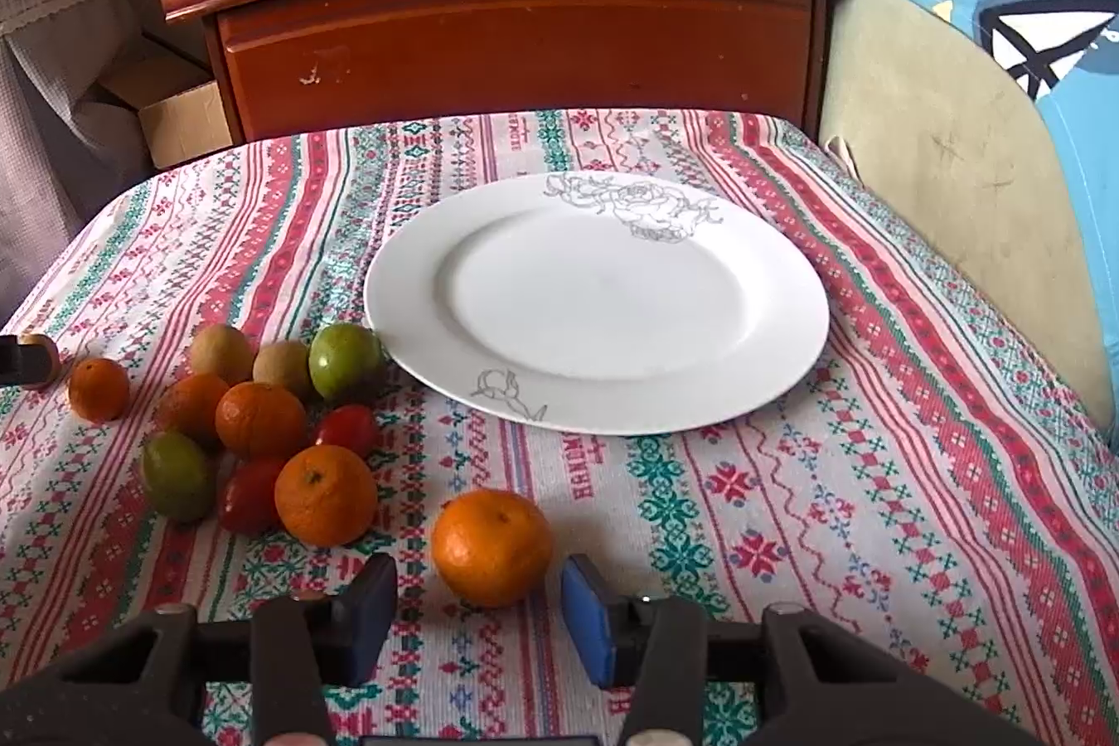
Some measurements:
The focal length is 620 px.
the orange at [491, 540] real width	3 centimetres
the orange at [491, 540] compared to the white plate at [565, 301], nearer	the orange
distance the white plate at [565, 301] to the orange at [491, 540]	14 centimetres
